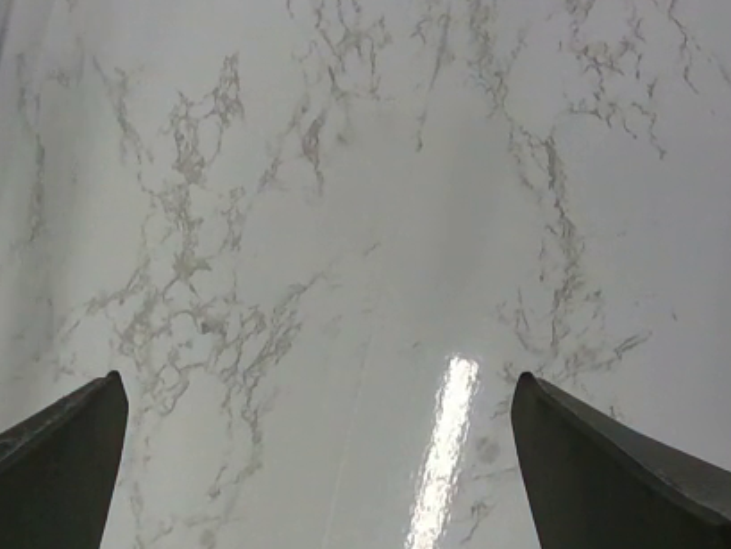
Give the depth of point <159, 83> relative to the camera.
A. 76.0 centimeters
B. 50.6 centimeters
B

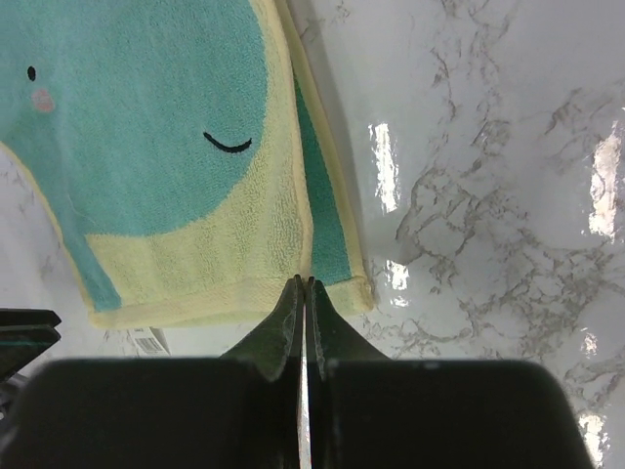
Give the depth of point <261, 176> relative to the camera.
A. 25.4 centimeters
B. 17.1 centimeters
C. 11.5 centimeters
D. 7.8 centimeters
B

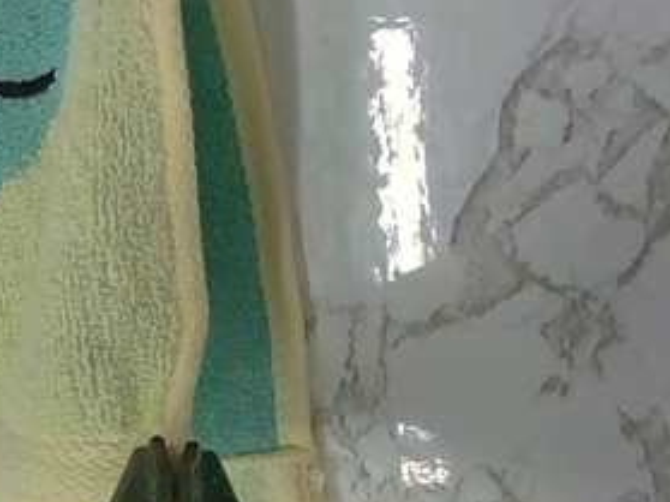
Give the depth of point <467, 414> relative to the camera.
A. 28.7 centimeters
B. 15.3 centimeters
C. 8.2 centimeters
B

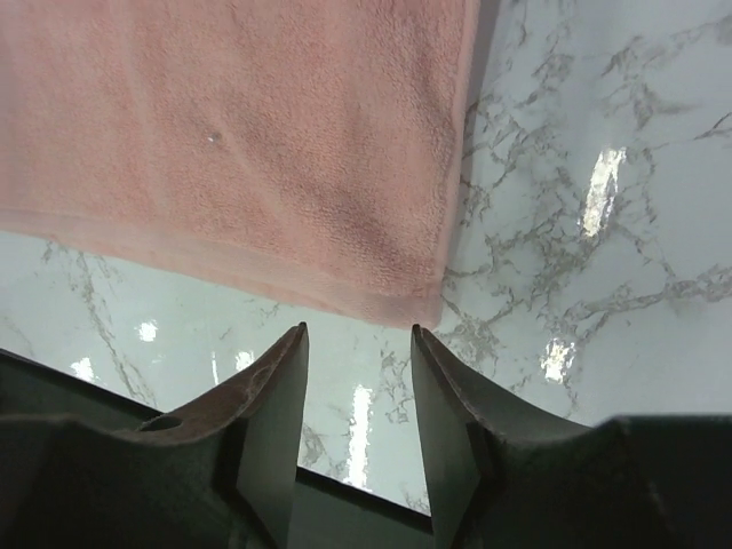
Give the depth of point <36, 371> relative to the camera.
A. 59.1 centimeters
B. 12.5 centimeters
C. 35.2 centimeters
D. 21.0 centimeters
C

